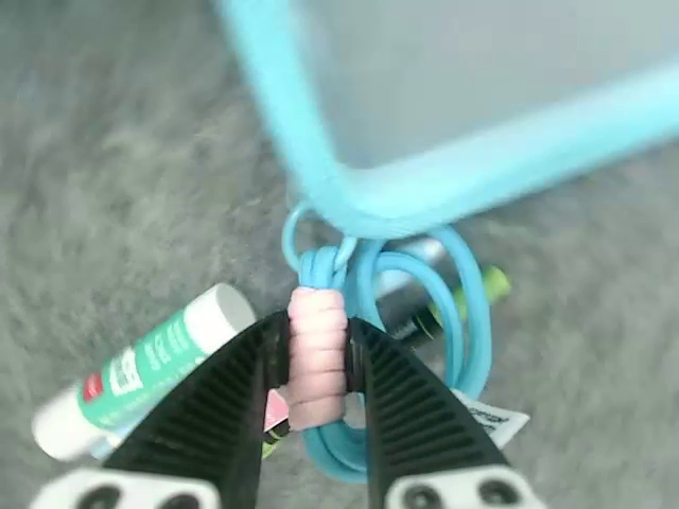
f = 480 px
### which one closer to camera, the point at (363, 207) or the green-tipped marker seen at (498, 282)?
the point at (363, 207)

### the point at (153, 196) further than 22 centimetres from cam
Return a boolean.
false

### What's the distance between the glue stick seen at (138, 372) and the point at (82, 136)? Give it in cm.
about 7.2 centimetres

### closer one? the point at (529, 461) / the point at (539, 268)
the point at (539, 268)

